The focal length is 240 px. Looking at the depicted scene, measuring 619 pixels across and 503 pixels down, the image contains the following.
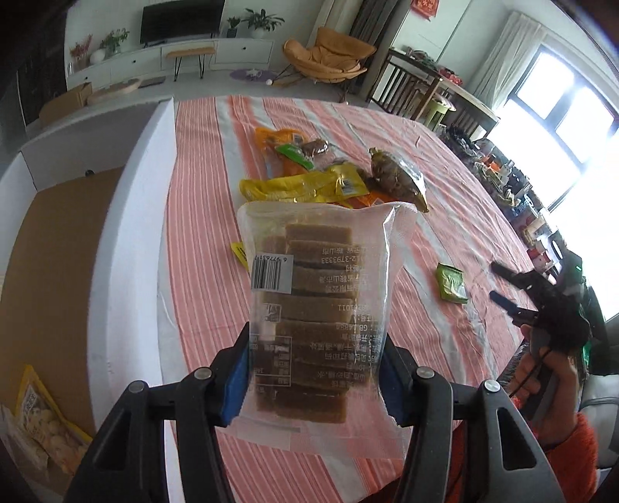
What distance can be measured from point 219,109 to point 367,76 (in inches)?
93.19

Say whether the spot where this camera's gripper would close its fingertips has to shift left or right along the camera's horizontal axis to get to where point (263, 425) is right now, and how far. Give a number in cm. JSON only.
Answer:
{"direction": "left", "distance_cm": 2.4}

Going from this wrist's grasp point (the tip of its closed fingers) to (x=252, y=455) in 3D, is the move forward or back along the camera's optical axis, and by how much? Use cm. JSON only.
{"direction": "forward", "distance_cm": 2.6}

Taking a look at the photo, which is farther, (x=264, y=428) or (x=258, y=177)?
(x=258, y=177)

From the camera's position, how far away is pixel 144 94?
126.8cm

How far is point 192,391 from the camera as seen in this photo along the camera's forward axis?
63 millimetres

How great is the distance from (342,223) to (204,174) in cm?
27.6

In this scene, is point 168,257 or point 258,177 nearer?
point 168,257

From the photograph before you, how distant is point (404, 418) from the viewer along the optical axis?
0.062 meters

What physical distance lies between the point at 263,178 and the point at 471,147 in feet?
3.502

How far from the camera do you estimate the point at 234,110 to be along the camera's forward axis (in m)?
0.406

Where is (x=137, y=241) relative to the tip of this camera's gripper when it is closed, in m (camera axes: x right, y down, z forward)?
(-0.144, -0.055, 0.026)

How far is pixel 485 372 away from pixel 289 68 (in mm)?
2579

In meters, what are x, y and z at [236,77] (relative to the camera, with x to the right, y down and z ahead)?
(-0.725, -1.785, 1.645)

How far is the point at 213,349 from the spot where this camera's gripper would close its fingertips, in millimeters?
120

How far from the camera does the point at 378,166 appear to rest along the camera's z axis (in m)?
0.324

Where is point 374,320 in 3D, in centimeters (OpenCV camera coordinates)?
(2.7, 2.3, 9.9)

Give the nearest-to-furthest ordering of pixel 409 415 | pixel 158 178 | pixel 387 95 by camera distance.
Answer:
pixel 409 415, pixel 158 178, pixel 387 95

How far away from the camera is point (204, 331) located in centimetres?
20.3

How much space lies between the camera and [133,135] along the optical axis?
0.678 ft

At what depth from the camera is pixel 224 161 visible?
320 millimetres

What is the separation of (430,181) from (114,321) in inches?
22.28

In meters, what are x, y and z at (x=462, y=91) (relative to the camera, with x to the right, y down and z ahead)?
(1.347, -1.570, 1.380)

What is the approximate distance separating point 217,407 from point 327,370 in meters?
0.050

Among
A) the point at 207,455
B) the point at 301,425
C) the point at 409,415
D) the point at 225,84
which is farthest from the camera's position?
the point at 225,84

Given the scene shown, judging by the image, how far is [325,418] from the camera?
3.71 inches

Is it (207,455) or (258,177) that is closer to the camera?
(207,455)
